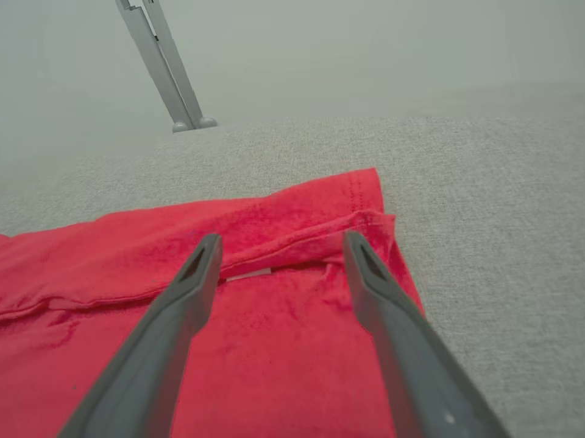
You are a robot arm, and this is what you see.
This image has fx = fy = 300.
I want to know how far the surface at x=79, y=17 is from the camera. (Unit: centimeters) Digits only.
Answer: 52.8
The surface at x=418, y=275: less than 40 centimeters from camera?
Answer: yep
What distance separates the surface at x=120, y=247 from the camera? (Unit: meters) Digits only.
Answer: 0.191
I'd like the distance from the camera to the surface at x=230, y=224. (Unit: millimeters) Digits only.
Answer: 187
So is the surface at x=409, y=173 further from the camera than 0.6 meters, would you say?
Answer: nope
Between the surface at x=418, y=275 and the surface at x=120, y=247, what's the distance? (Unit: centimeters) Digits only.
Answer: 18.5
